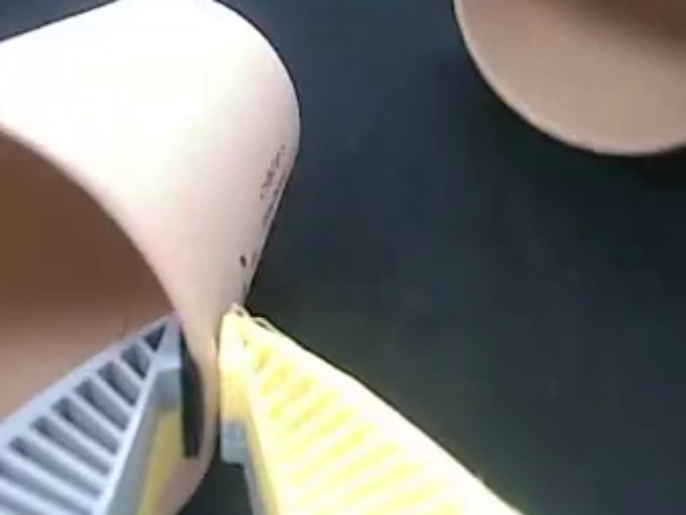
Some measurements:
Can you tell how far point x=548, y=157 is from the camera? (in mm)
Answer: 230 millimetres
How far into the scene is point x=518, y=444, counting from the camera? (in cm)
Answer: 19.5 centimetres
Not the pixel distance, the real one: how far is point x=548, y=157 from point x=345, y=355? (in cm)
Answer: 7.5 centimetres
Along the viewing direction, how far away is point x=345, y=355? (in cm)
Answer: 19.6 centimetres
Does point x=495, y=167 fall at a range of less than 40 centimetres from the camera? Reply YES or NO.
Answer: YES
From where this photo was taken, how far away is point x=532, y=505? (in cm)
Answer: 19.0 centimetres
